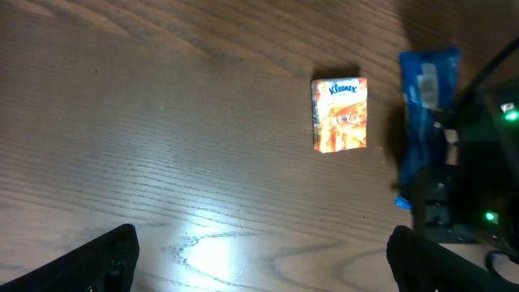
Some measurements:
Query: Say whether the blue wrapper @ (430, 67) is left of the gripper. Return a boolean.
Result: false
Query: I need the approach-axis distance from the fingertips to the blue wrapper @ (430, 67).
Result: 22.4 cm
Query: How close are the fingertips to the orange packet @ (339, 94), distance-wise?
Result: 20.2 cm
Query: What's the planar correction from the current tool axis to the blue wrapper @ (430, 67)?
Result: right by 18.5 cm, up by 2.4 cm
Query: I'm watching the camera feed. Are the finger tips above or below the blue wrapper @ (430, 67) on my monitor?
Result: below
